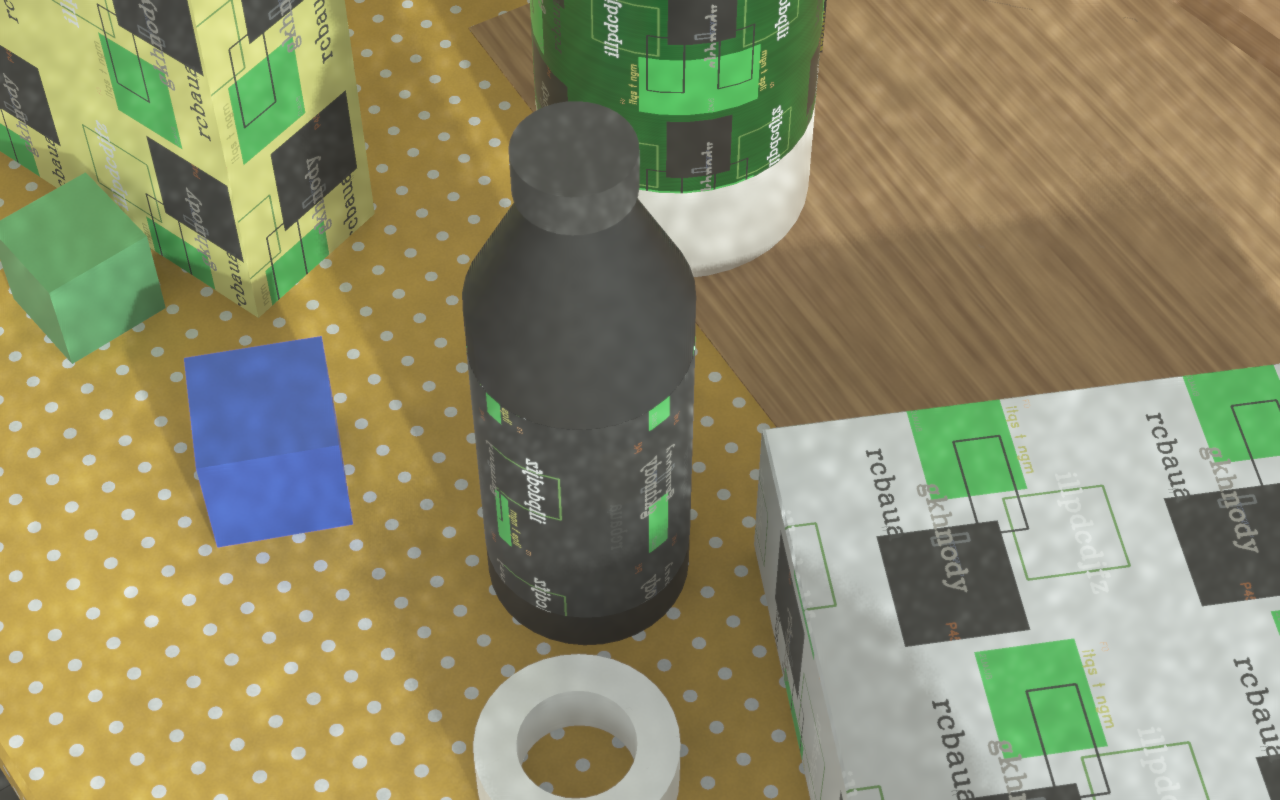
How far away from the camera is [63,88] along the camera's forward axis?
2.285ft

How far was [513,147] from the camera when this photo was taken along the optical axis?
0.527 metres

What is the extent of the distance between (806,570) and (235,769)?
0.544 feet

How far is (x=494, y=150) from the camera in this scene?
76.1 centimetres

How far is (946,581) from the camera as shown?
0.590m

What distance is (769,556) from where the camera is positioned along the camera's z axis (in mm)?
636

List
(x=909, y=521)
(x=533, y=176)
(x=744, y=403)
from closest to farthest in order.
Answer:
(x=533, y=176), (x=909, y=521), (x=744, y=403)

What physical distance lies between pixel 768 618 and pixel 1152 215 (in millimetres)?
199

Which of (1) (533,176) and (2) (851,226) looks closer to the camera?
(1) (533,176)

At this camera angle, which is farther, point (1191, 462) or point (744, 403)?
point (744, 403)

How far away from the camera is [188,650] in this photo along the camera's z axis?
0.646m

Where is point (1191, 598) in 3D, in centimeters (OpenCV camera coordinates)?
(14.1, 5.1, 58.7)

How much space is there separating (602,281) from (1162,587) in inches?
6.65

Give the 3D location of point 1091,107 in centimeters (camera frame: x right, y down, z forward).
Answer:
(15.1, -9.8, 77.1)

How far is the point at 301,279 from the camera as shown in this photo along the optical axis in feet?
2.387

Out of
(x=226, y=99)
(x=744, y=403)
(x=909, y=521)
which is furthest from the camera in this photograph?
(x=744, y=403)

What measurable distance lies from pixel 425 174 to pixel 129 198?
0.317 ft

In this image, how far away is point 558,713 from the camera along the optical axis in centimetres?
62.4

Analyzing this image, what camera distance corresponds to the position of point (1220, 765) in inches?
21.97

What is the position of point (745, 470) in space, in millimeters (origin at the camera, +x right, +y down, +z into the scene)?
(31, 21, 683)

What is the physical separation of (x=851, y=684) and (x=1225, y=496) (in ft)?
0.382

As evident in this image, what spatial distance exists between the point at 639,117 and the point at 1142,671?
0.716 ft

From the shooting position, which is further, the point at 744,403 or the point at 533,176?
the point at 744,403
